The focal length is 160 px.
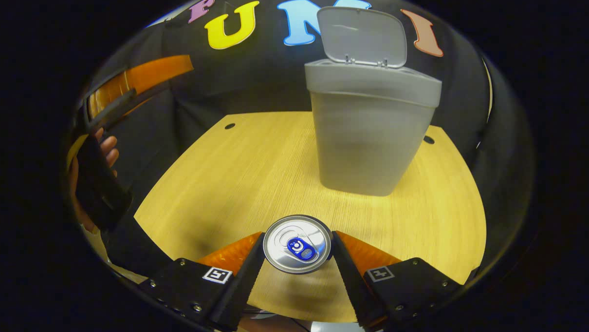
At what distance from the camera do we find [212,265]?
0.075 m

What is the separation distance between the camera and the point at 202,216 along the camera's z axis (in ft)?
1.075

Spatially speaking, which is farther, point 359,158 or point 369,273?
point 359,158

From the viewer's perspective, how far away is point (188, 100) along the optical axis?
0.647m

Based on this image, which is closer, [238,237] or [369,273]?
[369,273]

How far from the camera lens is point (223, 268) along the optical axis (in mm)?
74

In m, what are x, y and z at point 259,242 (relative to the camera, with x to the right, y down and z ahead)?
(-0.032, 0.077, 0.121)

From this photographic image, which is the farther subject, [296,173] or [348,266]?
[296,173]

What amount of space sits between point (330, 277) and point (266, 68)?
0.739m

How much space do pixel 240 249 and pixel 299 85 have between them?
602 mm

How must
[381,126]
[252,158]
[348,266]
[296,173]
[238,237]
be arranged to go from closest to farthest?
[348,266] < [381,126] < [238,237] < [296,173] < [252,158]

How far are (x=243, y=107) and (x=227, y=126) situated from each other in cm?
13.9

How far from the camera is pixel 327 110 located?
0.205m

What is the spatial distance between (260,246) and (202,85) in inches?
33.38

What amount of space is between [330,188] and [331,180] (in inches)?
1.44

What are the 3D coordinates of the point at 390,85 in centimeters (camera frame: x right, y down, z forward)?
(11.4, -11.1, 13.6)

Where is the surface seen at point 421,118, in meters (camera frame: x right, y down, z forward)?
(0.173, -0.075, 0.150)

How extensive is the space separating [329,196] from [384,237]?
16.5 centimetres

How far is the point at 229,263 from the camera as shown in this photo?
8.2 centimetres

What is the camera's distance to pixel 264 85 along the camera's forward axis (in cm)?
56.0

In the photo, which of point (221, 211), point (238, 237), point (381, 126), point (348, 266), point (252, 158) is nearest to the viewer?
point (348, 266)

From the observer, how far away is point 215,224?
31.0 cm

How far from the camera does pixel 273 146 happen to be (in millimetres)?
499
